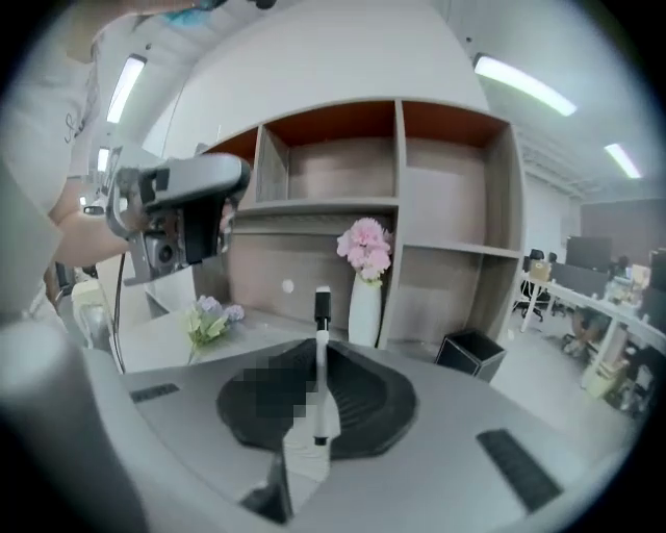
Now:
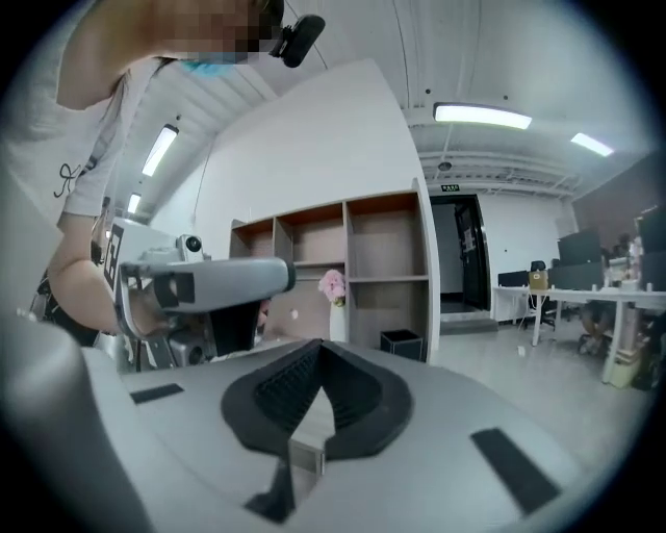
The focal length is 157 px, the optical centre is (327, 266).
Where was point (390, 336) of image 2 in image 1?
[466, 346]
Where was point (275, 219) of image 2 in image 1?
[261, 128]
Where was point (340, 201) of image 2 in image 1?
[390, 98]
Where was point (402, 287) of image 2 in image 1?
[464, 261]
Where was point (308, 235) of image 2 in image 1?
[318, 162]
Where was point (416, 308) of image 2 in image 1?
[476, 293]
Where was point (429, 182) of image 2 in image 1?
hidden
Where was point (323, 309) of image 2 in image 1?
[336, 284]
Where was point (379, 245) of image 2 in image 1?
[439, 189]
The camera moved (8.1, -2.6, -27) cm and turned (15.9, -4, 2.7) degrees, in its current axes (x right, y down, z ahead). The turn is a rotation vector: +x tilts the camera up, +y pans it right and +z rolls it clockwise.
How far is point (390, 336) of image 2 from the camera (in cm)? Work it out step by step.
In image 1: (466, 346)
Lens distortion: too large to triangulate
Depth by eye ≈ 42.2 cm
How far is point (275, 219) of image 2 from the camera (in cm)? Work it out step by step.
In image 1: (261, 128)
Lens distortion: too large to triangulate
Depth by eye ≈ 64.3 cm
